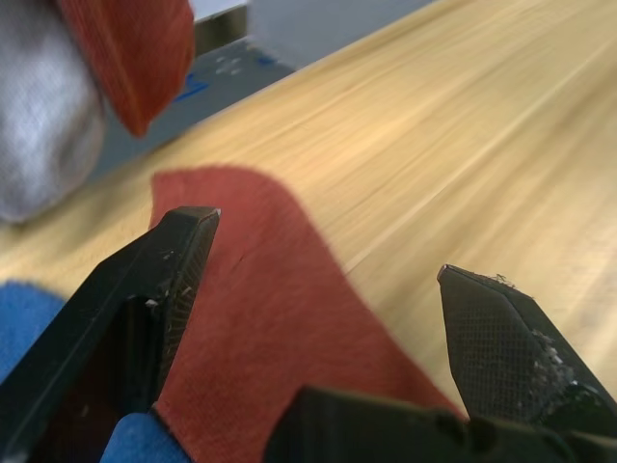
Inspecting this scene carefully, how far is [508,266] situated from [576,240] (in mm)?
37

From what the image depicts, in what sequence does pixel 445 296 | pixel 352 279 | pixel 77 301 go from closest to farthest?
pixel 77 301, pixel 445 296, pixel 352 279

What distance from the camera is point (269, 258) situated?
161mm

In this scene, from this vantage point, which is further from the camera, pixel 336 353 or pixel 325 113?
pixel 325 113

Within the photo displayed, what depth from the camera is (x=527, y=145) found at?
203mm

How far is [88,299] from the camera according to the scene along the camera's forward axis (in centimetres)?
6.2

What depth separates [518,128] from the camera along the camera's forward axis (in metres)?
0.210

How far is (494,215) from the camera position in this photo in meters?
0.178

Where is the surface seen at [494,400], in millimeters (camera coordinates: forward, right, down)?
(75, 37, 34)

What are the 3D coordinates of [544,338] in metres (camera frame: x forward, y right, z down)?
(0.070, 0.044, 0.020)

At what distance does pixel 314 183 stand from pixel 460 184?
0.073m

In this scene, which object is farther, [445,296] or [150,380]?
[445,296]

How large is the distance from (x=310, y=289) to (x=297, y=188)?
5.6cm

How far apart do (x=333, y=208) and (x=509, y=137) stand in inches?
4.34

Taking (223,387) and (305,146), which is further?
(305,146)

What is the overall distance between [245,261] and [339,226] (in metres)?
0.046

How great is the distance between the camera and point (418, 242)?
17.1 centimetres

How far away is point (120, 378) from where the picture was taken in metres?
0.063

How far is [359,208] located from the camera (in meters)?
0.181

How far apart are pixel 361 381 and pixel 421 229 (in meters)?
0.076

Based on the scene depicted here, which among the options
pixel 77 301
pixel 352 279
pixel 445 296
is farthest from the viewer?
pixel 352 279

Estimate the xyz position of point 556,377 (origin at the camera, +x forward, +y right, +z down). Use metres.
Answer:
(0.063, 0.042, 0.025)

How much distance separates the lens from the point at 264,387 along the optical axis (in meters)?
0.132
